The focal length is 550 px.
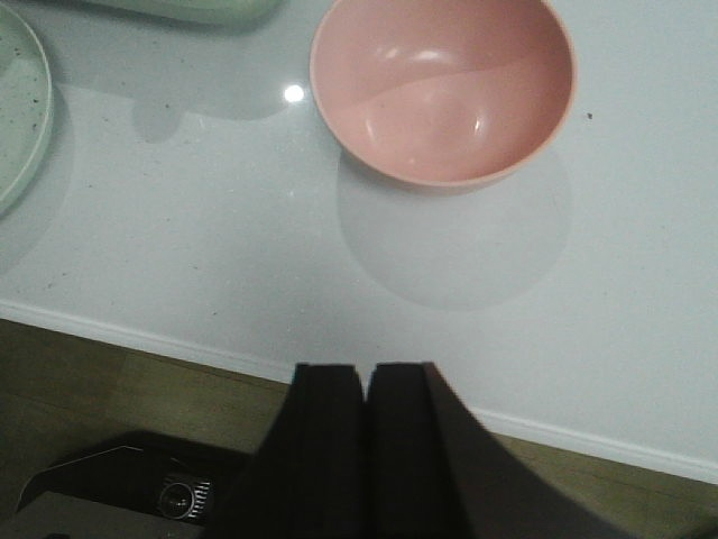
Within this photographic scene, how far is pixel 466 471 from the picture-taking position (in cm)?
7.5

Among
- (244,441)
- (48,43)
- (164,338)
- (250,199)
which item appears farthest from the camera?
(244,441)

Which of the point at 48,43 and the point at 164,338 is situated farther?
the point at 48,43

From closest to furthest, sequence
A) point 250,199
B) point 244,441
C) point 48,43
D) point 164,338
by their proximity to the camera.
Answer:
point 164,338 < point 250,199 < point 48,43 < point 244,441

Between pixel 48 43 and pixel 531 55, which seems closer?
pixel 531 55

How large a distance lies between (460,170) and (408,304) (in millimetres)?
82

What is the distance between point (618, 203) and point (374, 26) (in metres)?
0.17

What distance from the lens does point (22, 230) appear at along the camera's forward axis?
31.8cm

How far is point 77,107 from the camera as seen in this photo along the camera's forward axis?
34.1cm

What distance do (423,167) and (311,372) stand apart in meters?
0.23

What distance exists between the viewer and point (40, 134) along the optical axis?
31.3 cm

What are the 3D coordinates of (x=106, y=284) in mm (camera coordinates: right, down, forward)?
(-139, 16, 309)

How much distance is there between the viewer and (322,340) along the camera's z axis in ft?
0.98

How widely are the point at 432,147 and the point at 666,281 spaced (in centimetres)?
14.8

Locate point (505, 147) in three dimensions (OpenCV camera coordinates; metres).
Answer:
(0.084, -0.061, 0.311)

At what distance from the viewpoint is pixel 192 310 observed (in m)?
0.30

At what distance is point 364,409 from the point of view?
99mm

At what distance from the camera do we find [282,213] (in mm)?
322

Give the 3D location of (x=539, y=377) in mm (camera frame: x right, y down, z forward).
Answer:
(96, 64, 292)

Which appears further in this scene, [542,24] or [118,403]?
[118,403]

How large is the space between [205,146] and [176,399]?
752 millimetres

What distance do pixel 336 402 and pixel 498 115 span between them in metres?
0.27

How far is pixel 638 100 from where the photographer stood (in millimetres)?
339
